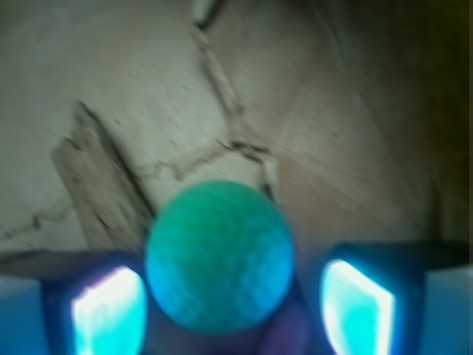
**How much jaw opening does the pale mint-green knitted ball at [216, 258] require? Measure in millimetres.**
around 37 millimetres

